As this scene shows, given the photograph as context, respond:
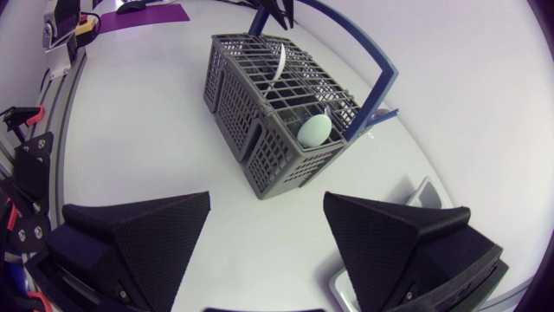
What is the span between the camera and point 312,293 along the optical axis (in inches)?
7.61

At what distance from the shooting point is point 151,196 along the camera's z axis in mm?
203

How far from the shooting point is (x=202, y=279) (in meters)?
0.17

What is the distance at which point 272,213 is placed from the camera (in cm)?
24.7

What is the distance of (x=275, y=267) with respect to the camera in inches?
8.06

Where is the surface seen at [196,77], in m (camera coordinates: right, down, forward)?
(-0.145, -0.136, 0.356)

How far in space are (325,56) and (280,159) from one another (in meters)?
0.64

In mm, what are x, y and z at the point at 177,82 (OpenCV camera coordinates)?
(-175, -120, 331)

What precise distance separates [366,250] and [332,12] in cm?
20.1

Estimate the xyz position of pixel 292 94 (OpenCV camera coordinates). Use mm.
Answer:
(25, -57, 210)

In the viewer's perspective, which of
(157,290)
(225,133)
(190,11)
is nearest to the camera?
(157,290)

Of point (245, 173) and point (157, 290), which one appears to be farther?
point (245, 173)

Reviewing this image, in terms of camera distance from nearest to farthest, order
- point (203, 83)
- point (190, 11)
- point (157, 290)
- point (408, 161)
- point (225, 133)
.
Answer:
point (157, 290), point (225, 133), point (203, 83), point (408, 161), point (190, 11)

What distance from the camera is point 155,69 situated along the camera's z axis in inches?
13.13

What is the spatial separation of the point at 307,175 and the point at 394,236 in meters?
0.20

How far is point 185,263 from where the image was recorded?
0.07 m

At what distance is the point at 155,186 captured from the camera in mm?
213

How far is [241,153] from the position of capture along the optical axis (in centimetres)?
25.7

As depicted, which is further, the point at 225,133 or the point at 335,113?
the point at 225,133

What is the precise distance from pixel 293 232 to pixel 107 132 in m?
0.31

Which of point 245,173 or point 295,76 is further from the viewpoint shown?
point 245,173

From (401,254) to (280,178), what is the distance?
0.521ft

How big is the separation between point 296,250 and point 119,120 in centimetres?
32.0
